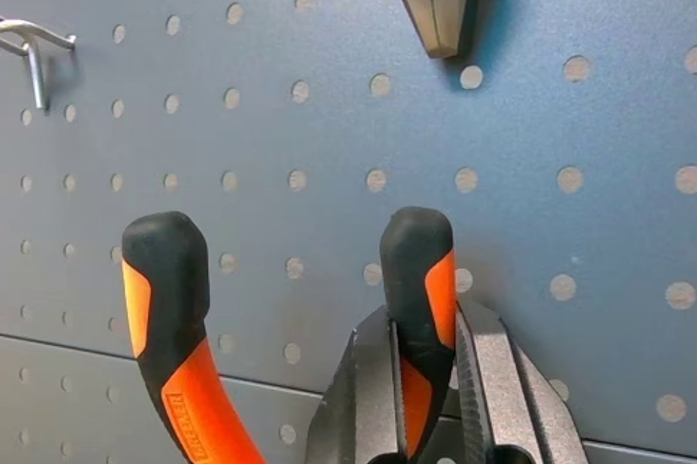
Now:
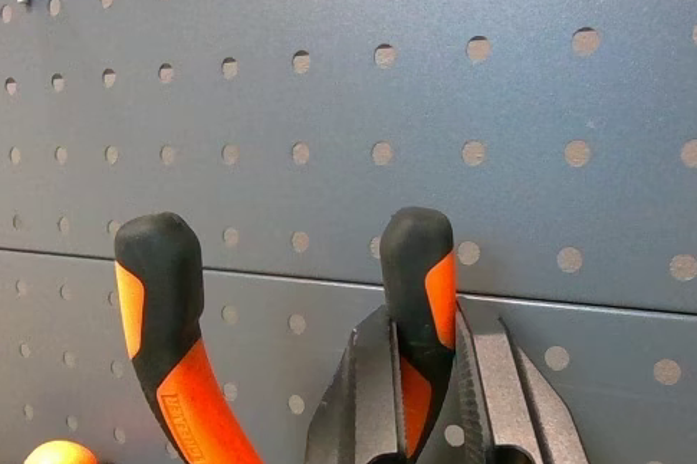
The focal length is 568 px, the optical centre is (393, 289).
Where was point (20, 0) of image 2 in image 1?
[39, 106]
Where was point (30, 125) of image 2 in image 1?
[42, 221]
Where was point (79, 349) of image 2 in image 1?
[77, 441]
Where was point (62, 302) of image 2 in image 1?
[63, 393]
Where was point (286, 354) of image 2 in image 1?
[277, 463]
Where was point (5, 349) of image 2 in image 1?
[5, 435]
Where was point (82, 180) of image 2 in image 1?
[87, 276]
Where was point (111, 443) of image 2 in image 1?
out of view
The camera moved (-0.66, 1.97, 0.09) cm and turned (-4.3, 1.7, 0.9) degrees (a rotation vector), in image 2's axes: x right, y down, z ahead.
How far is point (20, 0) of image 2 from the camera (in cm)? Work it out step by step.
Match in image 1: (39, 106)
Lens distortion: small
Corrected for the turn = (39, 106) rotated by (4.3, -1.7, -0.9) degrees = (2, 60)
Disparity in y = 60 - 0 = 60 px
Pixels from centre = 60 - 289 = -229 px
Depth = (focal length × move down - pixels from centre × move ahead) / disparity = (568 × 1.97 - (-229) × 0.09) / 60 = (1118.96 - (-20.61)) / 60 = 1139.57 / 60 = 19.0 cm
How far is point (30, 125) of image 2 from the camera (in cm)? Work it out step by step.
Match in image 1: (42, 221)
Lens distortion: small
Corrected for the turn = (42, 221) rotated by (4.3, -1.7, -0.9) degrees = (13, 181)
Disparity in y = 181 - 125 = 56 px
Pixels from centre = 181 - 289 = -108 px
Depth = (focal length × move down - pixels from centre × move ahead) / disparity = (568 × 1.97 - (-108) × 0.09) / 56 = (1118.96 - (-9.72)) / 56 = 1128.68 / 56 = 20.2 cm
